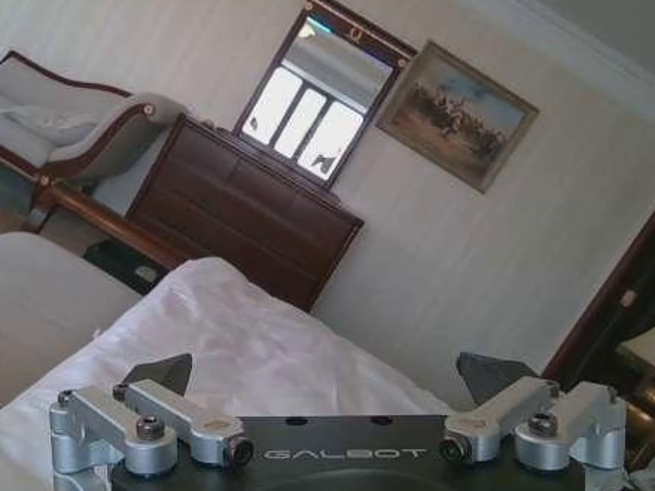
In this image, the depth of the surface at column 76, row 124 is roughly 2.86 m.
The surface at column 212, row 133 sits 3.05 m from the camera.
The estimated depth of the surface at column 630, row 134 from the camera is 3.60 m.
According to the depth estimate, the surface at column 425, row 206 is 3.62 m from the camera.
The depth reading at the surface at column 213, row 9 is 3.39 m.
